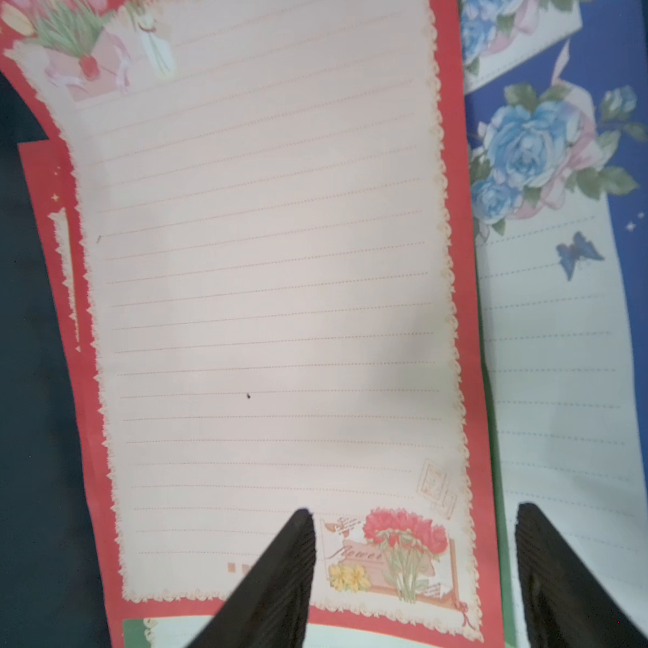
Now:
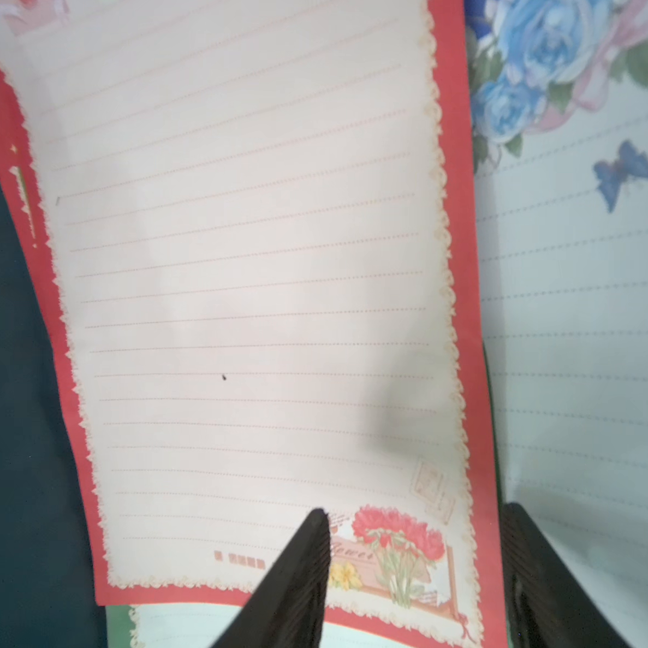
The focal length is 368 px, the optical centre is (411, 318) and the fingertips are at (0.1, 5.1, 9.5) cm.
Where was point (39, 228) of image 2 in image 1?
[77, 263]
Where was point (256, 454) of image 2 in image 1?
[275, 466]
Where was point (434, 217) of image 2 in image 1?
[440, 260]
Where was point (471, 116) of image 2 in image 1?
[470, 197]
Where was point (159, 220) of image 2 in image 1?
[193, 258]
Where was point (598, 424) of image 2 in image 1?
[567, 437]
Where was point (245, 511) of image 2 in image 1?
[259, 521]
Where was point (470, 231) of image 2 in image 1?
[470, 273]
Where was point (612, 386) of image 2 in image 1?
[576, 408]
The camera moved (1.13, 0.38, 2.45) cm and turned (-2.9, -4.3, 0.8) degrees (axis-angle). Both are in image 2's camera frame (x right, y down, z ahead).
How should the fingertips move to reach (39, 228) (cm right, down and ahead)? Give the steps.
Match in image 1: (77, 263)
Lens distortion: small
With the camera's turn undone = (77, 263) rotated by (2.9, 4.3, -0.8) degrees = (121, 252)
Parallax in x = 121 - 39 = 82 px
Pixels from centre = 121 - 411 = -290 px
Depth = (focal length * move right - pixels from centre * move ahead) / parallax = (368 * 1.13 - (-290) * 2.45) / 82 = (415.84 - (-710.5)) / 82 = 1126.34 / 82 = 13.7 cm
Right of the camera: about -13.9 cm
Down from the camera: about -3.2 cm
Offset = (right, down, depth) - fingertips = (-13.9, -3.2, 13.7) - (0.1, 5.1, 9.5) = (-14.0, -8.3, 4.2) cm
Between the fingers? no
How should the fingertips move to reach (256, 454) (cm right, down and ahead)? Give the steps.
Match in image 1: (275, 466)
Lens distortion: small
With the camera's turn undone = (275, 466) rotated by (2.9, 4.3, -0.8) degrees = (310, 443)
Parallax in x = 310 - 256 = 54 px
Pixels from centre = 310 - 411 = -101 px
Depth = (focal length * move right - pixels from centre * move ahead) / parallax = (368 * 1.13 - (-101) * 2.45) / 54 = (415.84 - (-247.45)) / 54 = 663.29 / 54 = 12.3 cm
Right of the camera: about -5.2 cm
Down from the camera: about 4.3 cm
Offset = (right, down, depth) - fingertips = (-5.2, 4.3, 12.3) - (0.1, 5.1, 9.5) = (-5.3, -0.8, 2.8) cm
Between the fingers? no
